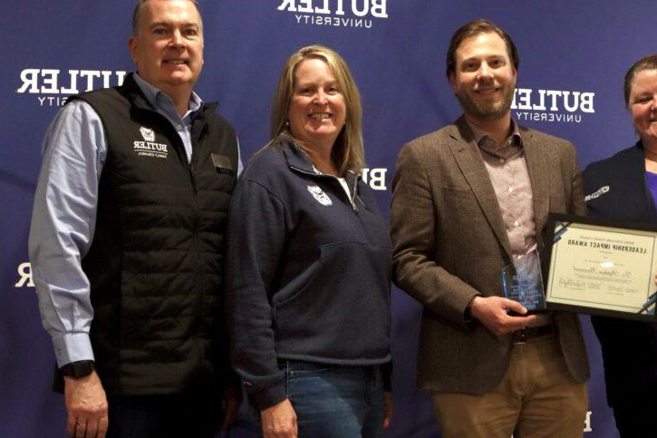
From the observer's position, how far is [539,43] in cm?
276

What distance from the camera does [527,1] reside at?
276 centimetres

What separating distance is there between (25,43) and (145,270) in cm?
114

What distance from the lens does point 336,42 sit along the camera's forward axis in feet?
8.50

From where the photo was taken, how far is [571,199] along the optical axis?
2059 millimetres

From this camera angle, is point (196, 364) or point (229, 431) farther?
point (229, 431)

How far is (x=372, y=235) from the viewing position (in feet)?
5.90

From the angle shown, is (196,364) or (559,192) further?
(559,192)

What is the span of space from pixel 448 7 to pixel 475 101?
30.4 inches

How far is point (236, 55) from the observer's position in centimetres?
251

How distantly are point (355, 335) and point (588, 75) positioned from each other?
1685 mm

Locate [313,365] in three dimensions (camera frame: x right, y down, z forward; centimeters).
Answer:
(-3, 34, 166)

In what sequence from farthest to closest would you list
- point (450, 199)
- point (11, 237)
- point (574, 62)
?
point (574, 62)
point (11, 237)
point (450, 199)

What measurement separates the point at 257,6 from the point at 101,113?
1.02 meters

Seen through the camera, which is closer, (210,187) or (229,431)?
(210,187)

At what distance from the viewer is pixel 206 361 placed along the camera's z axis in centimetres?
169

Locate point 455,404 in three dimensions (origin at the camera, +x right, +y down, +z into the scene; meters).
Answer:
(0.34, 0.50, 1.92)

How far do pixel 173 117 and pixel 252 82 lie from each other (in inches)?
29.3

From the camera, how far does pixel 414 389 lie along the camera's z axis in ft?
8.47

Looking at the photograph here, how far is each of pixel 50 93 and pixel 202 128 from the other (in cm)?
80

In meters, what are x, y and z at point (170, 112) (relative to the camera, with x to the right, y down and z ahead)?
(-0.39, -0.26, 1.82)

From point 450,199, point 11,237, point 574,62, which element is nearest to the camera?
point 450,199

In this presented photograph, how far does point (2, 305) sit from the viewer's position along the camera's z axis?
2.33 metres
